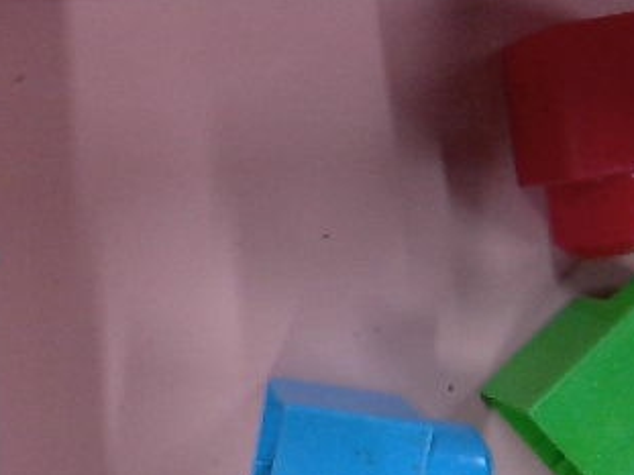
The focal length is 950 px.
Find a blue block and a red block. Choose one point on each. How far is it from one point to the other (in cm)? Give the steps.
Blue block: at (390, 469), depth ≈ 23.5 cm
Red block: at (594, 84), depth ≈ 23.3 cm
Offset in the image plane ≈ 10.7 cm
Depth offset = 23.5 - 23.3 = 0.2 cm
Straight-line distance = √(offset in the image plane² + depth offset²) = √(10.7² + 0.2²) = 10.7 cm
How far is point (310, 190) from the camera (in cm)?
25.7
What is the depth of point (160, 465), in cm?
26.3
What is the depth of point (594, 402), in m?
0.236
